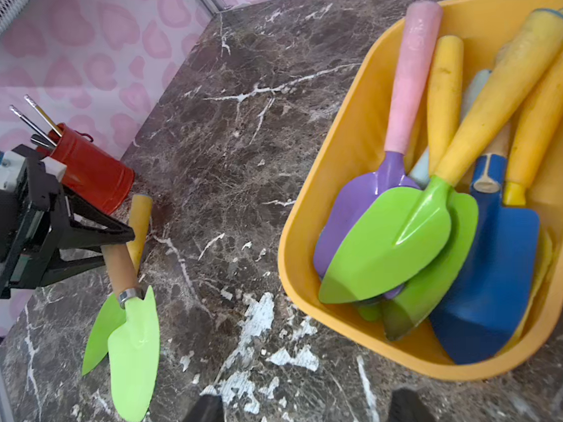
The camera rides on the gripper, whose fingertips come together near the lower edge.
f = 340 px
<question>Is the arm lined up on the box near (364, 128), give or take 3 cm?</question>
<answer>no</answer>
<question>Is the gripper going to be short of the box near (364, 128) even after moving 41 cm in the direction it points?</question>
<answer>no</answer>
